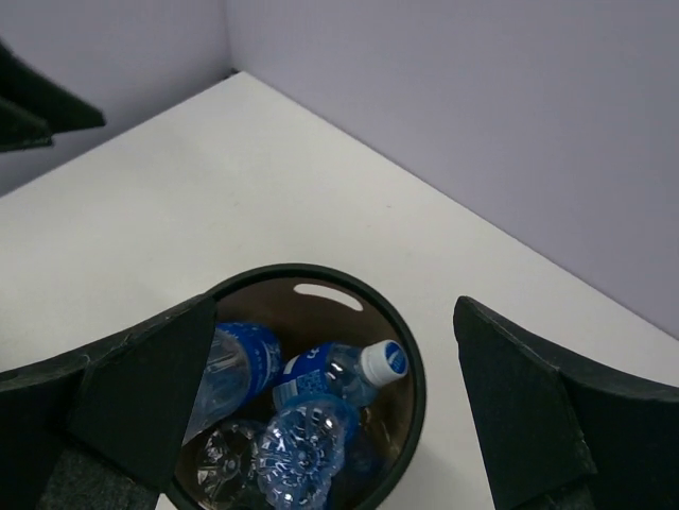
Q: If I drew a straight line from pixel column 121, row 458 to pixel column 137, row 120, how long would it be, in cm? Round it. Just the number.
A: 92
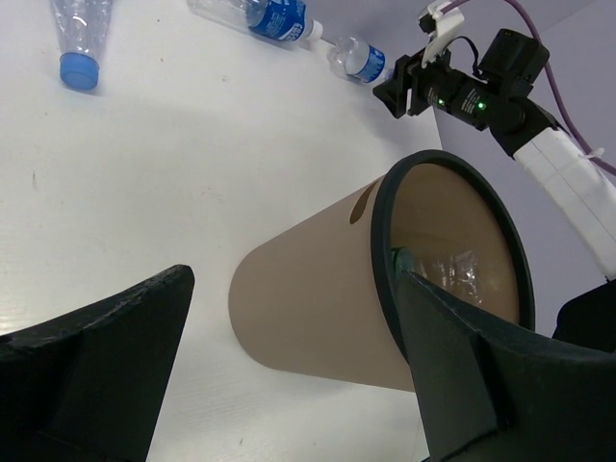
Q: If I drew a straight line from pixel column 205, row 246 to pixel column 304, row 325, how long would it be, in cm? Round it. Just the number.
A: 17
